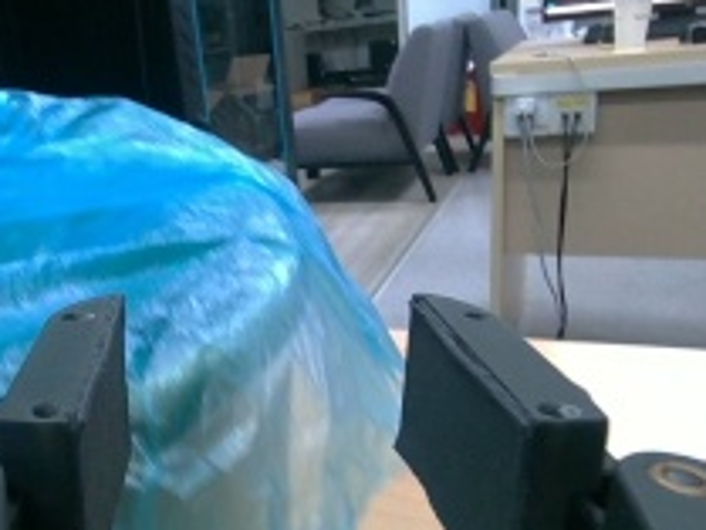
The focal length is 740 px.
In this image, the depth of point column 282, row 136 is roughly 210.0 cm.
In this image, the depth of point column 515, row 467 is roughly 7.7 cm.
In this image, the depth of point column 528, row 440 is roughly 7.6 cm.
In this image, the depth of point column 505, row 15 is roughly 413.2 cm.
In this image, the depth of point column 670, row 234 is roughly 163.6 cm.
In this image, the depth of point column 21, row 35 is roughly 145.3 cm.
